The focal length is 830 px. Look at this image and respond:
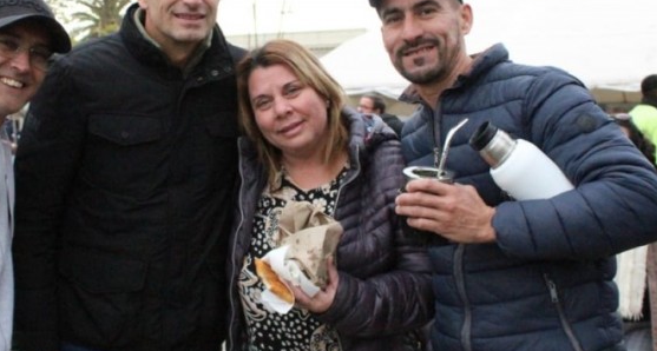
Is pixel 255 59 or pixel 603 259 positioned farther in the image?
pixel 255 59

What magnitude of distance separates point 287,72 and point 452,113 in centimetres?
62

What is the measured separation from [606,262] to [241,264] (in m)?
1.15

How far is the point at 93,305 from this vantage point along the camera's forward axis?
2810 millimetres

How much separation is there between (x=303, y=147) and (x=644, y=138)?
7.39 feet

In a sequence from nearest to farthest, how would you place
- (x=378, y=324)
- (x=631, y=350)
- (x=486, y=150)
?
1. (x=486, y=150)
2. (x=378, y=324)
3. (x=631, y=350)

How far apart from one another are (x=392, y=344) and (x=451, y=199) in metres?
0.78

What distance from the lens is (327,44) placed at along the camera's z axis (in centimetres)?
5523

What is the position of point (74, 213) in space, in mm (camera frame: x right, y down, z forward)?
(-881, 134, 2831)

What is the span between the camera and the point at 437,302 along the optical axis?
260 cm

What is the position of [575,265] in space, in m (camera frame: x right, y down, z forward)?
(0.67, 0.25, 2.35)

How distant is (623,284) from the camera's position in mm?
3992

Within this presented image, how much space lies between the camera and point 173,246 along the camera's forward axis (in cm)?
283

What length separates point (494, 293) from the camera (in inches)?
94.2

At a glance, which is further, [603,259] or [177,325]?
[177,325]

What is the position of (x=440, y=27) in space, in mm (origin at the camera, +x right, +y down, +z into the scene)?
(339, -451, 2555)

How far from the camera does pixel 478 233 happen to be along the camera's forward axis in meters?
2.25

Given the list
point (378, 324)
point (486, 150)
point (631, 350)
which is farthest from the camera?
point (631, 350)

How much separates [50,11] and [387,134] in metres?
1.18

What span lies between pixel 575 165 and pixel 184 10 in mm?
1373

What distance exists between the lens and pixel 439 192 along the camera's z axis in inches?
87.4

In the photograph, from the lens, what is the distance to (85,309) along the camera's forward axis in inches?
111

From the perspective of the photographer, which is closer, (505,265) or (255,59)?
(505,265)
